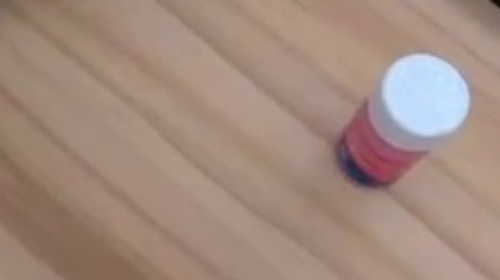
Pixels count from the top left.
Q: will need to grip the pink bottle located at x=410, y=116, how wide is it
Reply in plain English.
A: The real-world width of the pink bottle located at x=410, y=116 is close to 3.4 cm.
